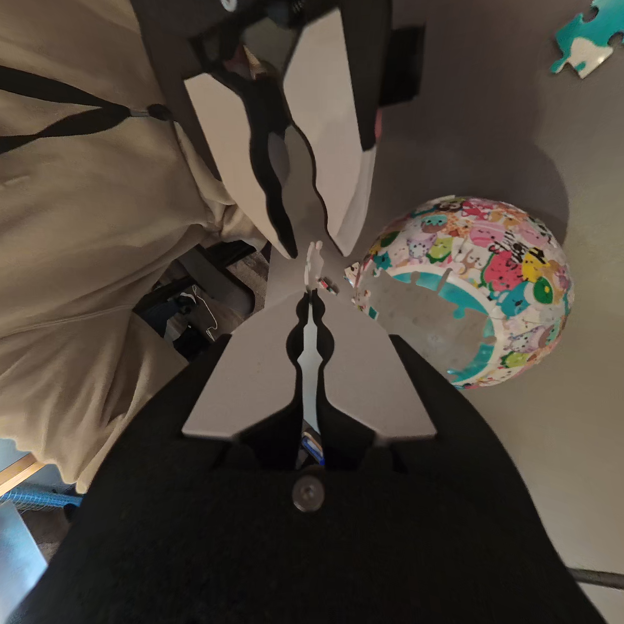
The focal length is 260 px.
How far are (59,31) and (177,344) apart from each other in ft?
10.260

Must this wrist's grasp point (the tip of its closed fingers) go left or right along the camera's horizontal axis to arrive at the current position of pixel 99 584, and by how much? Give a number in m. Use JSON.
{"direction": "left", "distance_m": 0.031}

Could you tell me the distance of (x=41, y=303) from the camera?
11.40 inches

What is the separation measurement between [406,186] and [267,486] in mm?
251

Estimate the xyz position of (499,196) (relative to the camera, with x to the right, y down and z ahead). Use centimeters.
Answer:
(14.0, -8.6, 19.5)

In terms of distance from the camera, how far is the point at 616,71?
0.138m

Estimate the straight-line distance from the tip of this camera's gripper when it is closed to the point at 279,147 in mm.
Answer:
93

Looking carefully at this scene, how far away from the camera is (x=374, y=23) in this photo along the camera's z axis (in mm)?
82

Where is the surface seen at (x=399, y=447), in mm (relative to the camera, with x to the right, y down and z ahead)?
(20, 32, 61)

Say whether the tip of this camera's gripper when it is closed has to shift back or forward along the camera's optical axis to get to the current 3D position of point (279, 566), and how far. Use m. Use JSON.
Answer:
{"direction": "back", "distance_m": 0.103}

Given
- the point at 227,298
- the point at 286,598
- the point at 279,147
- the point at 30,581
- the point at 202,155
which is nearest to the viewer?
the point at 286,598

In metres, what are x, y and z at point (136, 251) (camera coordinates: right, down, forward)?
(-0.243, -0.084, 0.363)

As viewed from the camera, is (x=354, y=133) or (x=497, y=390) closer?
(x=354, y=133)

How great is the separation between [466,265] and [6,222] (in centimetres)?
39.1

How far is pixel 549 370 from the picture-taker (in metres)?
0.236

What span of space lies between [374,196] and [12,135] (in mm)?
330

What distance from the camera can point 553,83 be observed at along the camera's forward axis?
153 millimetres

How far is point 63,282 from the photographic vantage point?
300 millimetres

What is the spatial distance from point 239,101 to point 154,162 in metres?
0.278

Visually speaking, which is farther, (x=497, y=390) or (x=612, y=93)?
(x=497, y=390)

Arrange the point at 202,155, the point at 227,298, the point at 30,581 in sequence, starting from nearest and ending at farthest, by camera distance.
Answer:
1. the point at 202,155
2. the point at 227,298
3. the point at 30,581

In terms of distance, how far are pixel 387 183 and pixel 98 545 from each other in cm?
27.5

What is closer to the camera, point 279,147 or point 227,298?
point 279,147

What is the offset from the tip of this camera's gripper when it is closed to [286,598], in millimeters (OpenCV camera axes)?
(-3, 51, -106)

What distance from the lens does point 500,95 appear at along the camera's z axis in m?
0.169

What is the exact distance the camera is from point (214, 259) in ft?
1.707

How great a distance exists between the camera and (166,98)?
11.8cm
